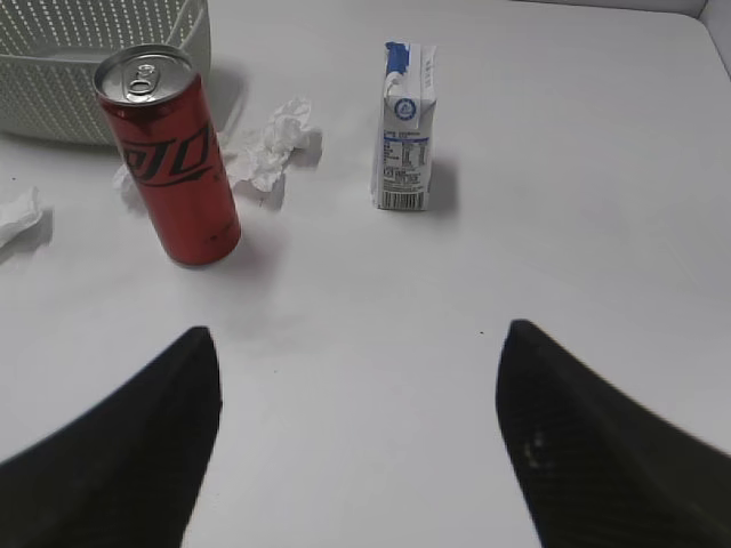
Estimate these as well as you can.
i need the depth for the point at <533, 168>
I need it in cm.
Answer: 46.2
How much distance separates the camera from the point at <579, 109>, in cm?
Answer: 51.1
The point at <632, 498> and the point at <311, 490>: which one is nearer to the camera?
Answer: point at <632, 498>
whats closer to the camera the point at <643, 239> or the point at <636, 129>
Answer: point at <643, 239>
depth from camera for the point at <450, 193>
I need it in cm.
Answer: 44.2
